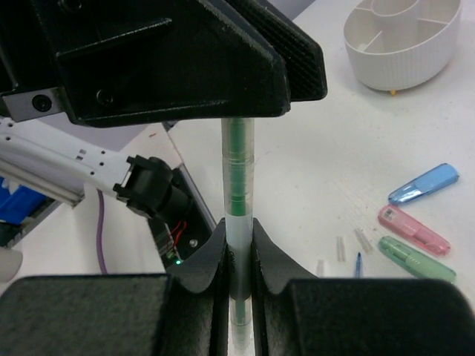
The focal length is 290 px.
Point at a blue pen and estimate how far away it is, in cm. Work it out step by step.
Position in the image: (444, 174)
Edges: (418, 177), (427, 194)
Span in the image = sqrt((427 - 418)^2 + (194 - 177)^2) = 19 px
Physical span ≈ 2.4 cm
Distance from the camera = focal length * physical span / span in the image = 290 * 2.4 / 19 = 36.6 cm
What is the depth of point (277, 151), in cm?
52.0
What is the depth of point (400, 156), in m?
0.412
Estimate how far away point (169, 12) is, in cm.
7.2
